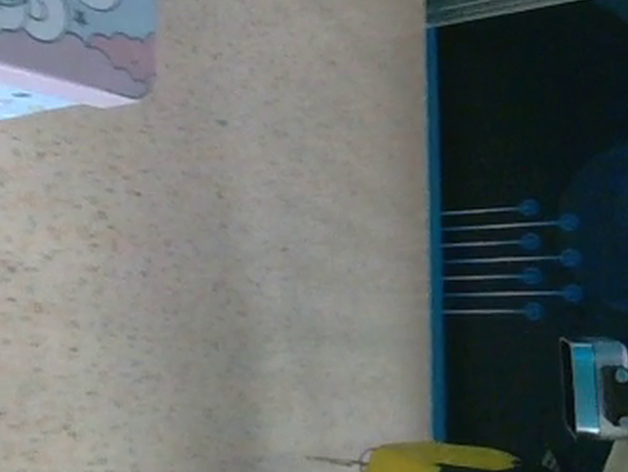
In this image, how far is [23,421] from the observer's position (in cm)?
29.2

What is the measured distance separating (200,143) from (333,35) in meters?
0.228

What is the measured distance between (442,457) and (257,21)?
0.957ft

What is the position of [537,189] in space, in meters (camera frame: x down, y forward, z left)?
(-0.052, 0.813, -0.240)

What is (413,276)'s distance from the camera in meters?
0.730

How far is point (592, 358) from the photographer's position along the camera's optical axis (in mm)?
327

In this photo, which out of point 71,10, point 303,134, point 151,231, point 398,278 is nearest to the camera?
point 71,10

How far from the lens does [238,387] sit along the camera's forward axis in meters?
0.435

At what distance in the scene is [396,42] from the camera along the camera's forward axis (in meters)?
0.733

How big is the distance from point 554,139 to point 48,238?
63.7 cm

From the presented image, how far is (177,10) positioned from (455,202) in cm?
51.5

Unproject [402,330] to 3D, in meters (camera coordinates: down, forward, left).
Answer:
(0.085, 0.693, -0.080)

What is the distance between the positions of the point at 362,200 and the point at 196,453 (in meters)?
0.288

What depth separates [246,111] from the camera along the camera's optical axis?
46.2cm

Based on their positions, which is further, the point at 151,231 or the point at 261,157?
the point at 261,157

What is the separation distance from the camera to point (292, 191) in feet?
1.671

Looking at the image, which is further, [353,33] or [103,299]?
[353,33]

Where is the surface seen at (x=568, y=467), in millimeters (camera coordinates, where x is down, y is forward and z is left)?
(106, 357, -117)

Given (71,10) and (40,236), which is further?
(40,236)

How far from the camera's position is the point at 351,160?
60.7 centimetres

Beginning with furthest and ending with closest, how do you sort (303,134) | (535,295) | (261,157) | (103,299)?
(535,295) > (303,134) > (261,157) > (103,299)

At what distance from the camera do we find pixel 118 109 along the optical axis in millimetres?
351

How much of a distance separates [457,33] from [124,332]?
662 millimetres
